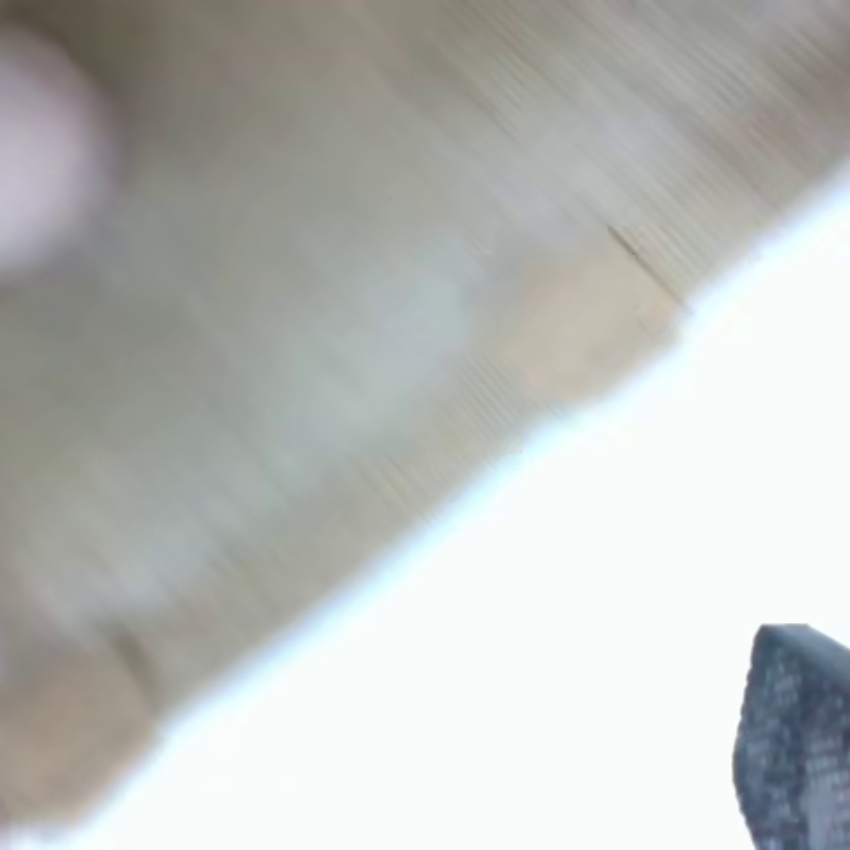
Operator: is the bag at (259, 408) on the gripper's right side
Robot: no
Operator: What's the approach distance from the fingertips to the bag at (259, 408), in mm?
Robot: 199 millimeters
